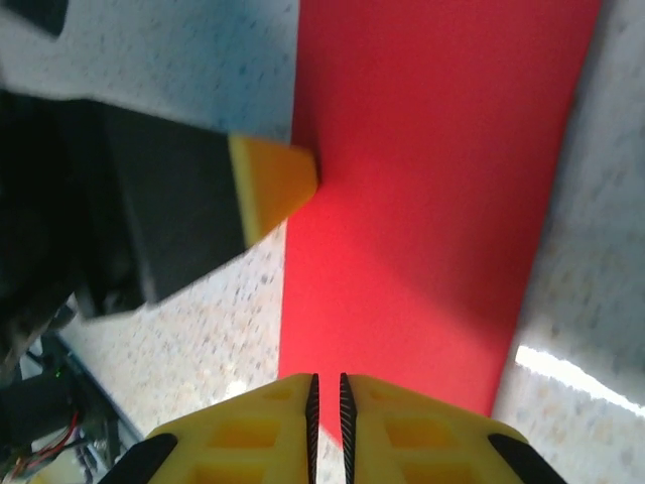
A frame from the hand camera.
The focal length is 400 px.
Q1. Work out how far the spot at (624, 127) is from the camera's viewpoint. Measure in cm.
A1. That's 8.6 cm.

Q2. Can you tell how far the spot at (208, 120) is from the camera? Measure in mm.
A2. The camera is 188 mm from the spot at (208, 120).

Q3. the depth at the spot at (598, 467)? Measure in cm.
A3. The camera is 10.1 cm from the spot at (598, 467).

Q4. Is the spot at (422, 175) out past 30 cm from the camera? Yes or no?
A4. No

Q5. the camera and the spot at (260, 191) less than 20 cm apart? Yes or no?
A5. Yes

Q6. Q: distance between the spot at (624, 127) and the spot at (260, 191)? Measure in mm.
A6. Best guess: 92 mm.

